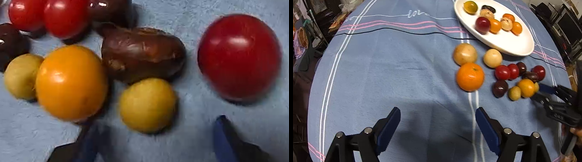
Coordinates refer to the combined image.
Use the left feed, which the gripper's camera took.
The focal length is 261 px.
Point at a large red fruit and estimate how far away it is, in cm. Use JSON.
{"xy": [239, 57], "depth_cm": 10.3}
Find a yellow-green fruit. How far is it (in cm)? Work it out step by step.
Position in the image: (147, 105)
Opposite edges: (122, 121), (176, 92)
Size in the image = √((176 - 122)² + (121 - 92)²) = 61 px
Physical size ≈ 2.8 cm
Depth = focal length × physical size / size in the image = 261 × 2.8 / 61 = 12.0 cm
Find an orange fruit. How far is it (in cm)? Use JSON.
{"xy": [72, 83], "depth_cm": 11.2}
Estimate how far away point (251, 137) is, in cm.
11.5
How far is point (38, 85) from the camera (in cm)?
11.8
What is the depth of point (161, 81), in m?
0.119
